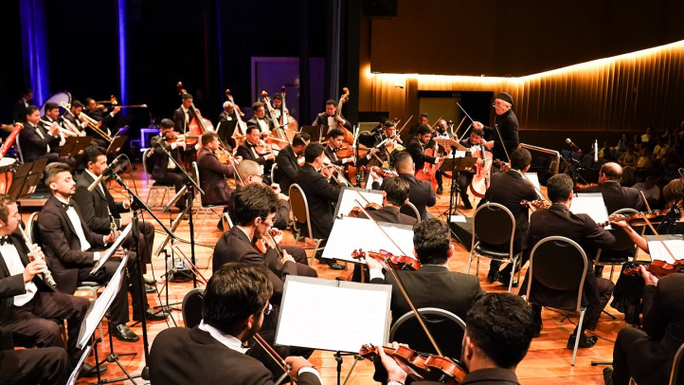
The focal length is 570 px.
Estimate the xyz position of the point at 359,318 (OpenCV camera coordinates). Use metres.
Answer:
(0.07, 0.54, 2.44)

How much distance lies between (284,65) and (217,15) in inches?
80.0

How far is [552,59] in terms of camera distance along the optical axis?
1485 centimetres

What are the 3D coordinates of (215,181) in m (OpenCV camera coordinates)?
(-1.43, -0.12, 6.34)

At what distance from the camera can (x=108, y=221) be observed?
463cm

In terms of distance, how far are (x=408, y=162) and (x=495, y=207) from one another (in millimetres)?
958

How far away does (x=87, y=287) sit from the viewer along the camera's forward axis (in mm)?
3851

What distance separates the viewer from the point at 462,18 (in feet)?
47.6

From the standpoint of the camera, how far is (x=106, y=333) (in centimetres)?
419

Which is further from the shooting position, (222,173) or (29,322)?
(222,173)

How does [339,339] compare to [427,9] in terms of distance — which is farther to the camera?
[427,9]

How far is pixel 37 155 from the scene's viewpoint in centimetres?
796

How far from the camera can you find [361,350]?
2.10 m

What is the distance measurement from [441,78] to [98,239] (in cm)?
1213

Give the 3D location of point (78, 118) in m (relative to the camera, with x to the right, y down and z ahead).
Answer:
(-4.36, -1.23, 9.25)

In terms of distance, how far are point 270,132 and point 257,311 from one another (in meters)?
7.62

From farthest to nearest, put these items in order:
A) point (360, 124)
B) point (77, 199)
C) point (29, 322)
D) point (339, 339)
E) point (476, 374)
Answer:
point (360, 124) → point (77, 199) → point (29, 322) → point (339, 339) → point (476, 374)

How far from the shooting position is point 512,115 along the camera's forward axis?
19.9 ft

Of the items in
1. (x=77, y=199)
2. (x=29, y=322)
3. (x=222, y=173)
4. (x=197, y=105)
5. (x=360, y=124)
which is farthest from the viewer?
(x=197, y=105)

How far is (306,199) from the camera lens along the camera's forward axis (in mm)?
5326

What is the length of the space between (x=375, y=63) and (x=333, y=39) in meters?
2.70

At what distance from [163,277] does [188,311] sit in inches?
103

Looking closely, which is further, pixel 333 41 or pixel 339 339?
pixel 333 41
